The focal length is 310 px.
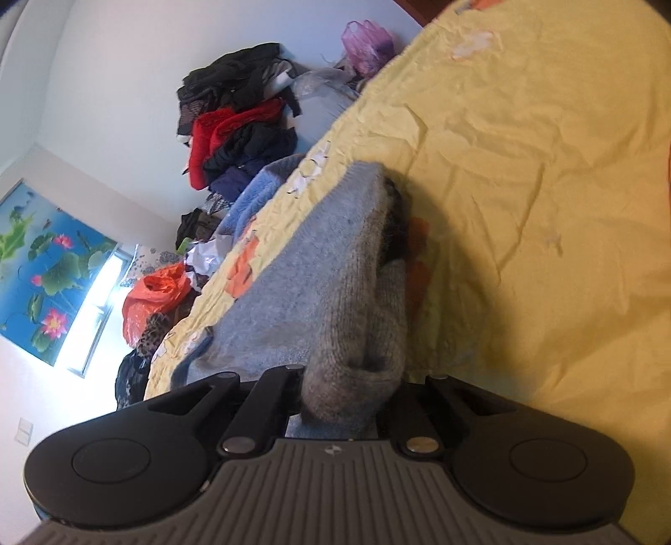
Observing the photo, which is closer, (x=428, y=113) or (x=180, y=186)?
(x=428, y=113)

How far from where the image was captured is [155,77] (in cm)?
169.9

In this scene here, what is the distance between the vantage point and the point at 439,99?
0.24 meters

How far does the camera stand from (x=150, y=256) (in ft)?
7.00

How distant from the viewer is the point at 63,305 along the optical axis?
166.7 centimetres

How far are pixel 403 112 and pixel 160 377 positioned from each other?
0.71 meters

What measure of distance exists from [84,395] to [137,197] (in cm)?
188.2

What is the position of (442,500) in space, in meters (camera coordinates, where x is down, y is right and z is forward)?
(0.037, 0.019, 0.040)

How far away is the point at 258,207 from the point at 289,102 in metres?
1.15

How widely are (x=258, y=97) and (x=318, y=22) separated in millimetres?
749

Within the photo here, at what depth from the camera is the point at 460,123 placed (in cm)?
20.5

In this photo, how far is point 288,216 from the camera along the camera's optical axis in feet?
1.36

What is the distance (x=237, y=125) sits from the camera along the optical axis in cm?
142.1

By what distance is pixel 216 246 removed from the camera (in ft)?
2.66

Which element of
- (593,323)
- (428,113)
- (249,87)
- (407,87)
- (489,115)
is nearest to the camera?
(593,323)

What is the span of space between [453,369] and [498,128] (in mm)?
156

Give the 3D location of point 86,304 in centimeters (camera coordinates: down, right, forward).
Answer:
(19.0, -185.9, 182.7)

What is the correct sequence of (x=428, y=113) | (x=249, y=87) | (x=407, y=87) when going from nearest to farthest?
(x=428, y=113) → (x=407, y=87) → (x=249, y=87)

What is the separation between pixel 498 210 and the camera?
0.481ft

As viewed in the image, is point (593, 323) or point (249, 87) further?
point (249, 87)

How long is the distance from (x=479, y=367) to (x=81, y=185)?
10.926ft

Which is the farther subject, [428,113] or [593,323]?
[428,113]

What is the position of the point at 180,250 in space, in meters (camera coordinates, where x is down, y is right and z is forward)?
(-0.237, -1.197, 2.265)
